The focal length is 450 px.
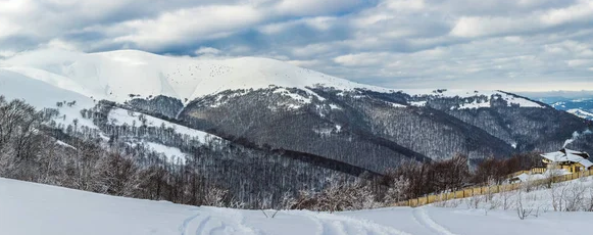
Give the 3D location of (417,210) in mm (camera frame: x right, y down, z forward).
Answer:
(4768, 3665, 17544)

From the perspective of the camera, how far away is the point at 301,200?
3286cm

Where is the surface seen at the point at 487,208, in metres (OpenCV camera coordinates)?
(7.66, 3.67, 17.93)

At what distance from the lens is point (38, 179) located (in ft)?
133

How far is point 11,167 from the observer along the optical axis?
3762 cm

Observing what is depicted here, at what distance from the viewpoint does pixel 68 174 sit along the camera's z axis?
4950 centimetres

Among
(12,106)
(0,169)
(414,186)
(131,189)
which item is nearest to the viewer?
(0,169)

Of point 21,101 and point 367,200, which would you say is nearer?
point 367,200

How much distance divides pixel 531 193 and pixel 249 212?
57.0 ft

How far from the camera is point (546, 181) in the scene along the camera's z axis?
3222 centimetres

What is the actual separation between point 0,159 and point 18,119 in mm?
16500

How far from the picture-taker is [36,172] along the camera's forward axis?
4708 cm

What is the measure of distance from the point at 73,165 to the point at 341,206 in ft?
109

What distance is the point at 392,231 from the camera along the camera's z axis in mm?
12890

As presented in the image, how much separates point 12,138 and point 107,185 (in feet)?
49.7

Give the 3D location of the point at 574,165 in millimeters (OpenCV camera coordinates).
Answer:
(47850, 8179, 76869)

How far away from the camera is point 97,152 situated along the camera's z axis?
60385 millimetres

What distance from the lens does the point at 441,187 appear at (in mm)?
75325

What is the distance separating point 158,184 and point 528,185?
179ft

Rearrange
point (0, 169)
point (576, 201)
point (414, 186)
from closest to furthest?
point (576, 201)
point (0, 169)
point (414, 186)

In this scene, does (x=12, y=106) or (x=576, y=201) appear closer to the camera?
(x=576, y=201)

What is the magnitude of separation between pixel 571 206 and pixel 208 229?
532 inches

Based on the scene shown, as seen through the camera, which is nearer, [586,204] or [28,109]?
[586,204]
